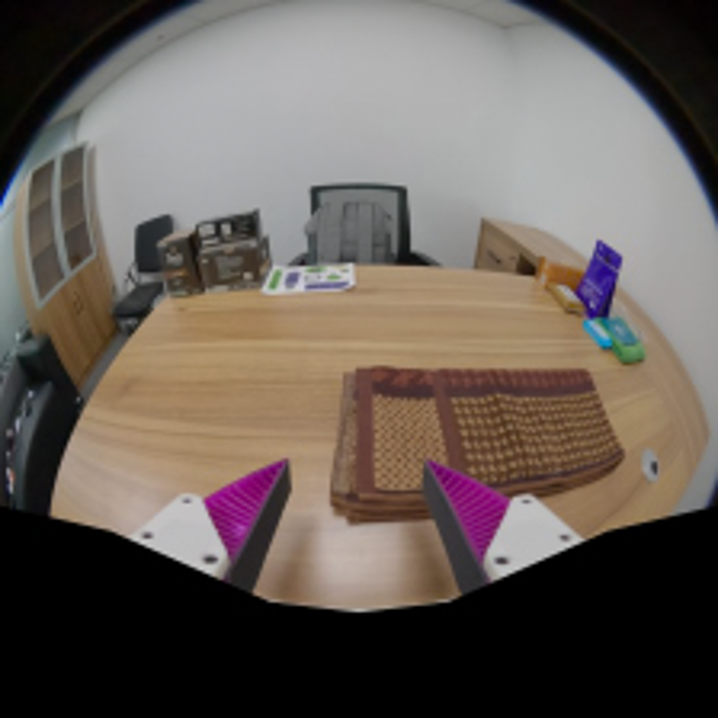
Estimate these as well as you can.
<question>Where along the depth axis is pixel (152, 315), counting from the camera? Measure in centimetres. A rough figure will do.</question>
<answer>I'd estimate 49 centimetres.</answer>
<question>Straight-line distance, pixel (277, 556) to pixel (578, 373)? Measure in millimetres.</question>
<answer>Best guess: 452 millimetres.</answer>
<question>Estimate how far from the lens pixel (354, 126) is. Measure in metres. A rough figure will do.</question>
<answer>The camera is 1.18 metres from pixel (354, 126).</answer>
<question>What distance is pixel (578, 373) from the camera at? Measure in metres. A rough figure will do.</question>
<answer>0.33 metres.</answer>
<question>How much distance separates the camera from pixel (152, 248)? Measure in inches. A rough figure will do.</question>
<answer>About 54 inches from the camera.</answer>
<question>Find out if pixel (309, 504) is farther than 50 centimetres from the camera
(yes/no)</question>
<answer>no</answer>
